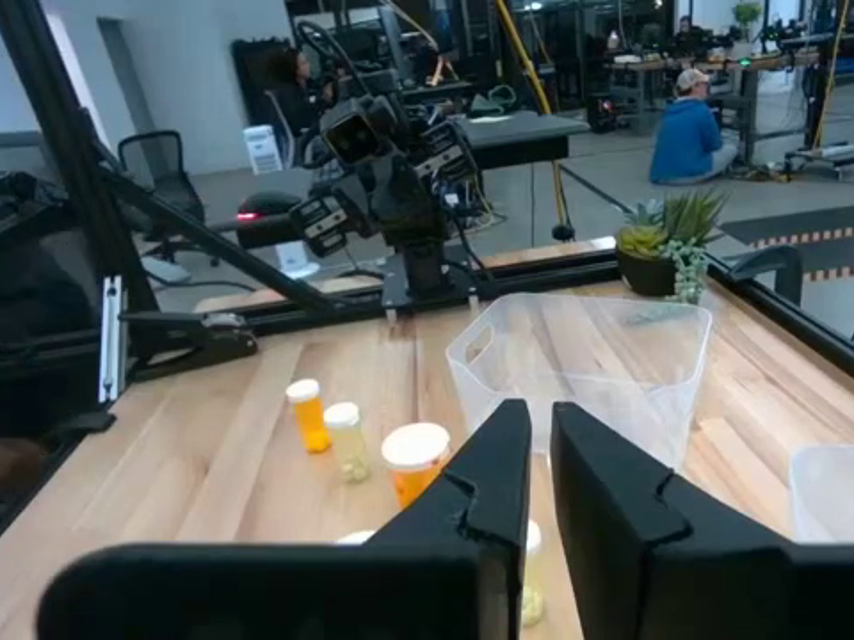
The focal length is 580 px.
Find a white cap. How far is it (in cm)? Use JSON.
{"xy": [417, 443], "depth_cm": 38.0}
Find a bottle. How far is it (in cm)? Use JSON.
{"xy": [303, 392], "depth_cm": 47.9}
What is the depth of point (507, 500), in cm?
6.8
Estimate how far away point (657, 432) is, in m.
0.419
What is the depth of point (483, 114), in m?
1.483
